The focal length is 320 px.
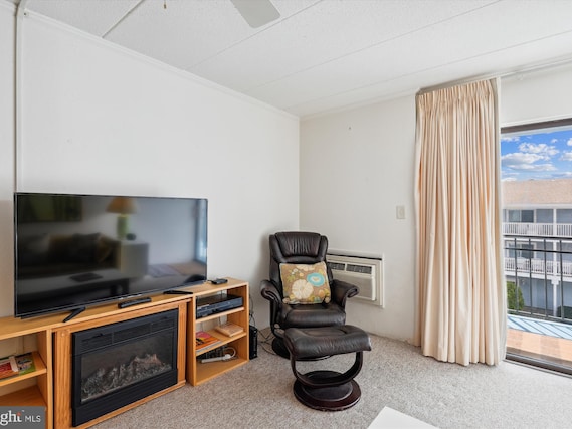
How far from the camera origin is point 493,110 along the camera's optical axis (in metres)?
2.56

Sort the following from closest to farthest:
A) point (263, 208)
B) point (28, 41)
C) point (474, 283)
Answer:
point (28, 41) → point (474, 283) → point (263, 208)

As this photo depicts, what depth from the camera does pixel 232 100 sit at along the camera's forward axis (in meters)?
3.20

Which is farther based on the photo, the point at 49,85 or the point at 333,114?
the point at 333,114

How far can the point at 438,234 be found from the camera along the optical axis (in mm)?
2802

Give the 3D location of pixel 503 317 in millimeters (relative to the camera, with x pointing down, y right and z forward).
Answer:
(863, 1814, 2561)

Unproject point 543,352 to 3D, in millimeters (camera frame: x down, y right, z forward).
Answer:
(1230, 2302, 2730)

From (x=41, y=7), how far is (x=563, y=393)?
424 centimetres

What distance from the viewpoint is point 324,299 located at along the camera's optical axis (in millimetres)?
2961

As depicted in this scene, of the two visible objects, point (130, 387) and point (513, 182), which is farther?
point (513, 182)

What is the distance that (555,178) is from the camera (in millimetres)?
2656

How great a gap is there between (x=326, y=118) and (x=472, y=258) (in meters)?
2.19

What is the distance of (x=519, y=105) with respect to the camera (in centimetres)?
254

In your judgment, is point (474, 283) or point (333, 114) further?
point (333, 114)

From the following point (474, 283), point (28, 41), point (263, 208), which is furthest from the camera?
point (263, 208)

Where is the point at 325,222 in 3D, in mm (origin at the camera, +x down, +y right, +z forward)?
(96, 471, 3725)

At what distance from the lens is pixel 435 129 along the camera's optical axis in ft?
9.36

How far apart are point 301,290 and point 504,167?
7.33 feet

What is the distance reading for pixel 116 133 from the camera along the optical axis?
7.89 feet

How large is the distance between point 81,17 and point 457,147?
116 inches

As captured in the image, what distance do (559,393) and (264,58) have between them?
326 centimetres

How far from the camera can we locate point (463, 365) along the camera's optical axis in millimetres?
2598

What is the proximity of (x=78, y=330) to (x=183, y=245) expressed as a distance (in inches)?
33.0
